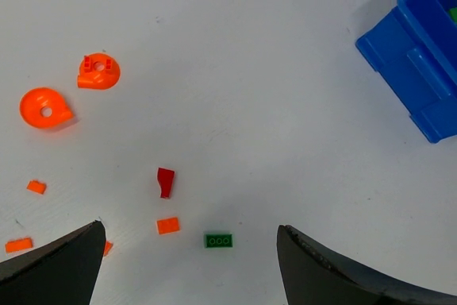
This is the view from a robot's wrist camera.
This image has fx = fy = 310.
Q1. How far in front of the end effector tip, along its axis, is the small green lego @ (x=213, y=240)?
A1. About 10.6 cm

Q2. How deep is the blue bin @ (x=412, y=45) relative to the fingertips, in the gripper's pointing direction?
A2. About 31.0 cm

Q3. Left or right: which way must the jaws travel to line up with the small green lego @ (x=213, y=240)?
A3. Right

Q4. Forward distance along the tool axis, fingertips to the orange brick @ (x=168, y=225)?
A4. About 11.5 cm

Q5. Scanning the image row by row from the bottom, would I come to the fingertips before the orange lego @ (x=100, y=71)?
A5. Yes

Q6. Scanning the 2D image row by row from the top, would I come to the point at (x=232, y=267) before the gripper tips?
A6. No

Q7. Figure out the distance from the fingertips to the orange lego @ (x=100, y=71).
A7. About 29.3 cm

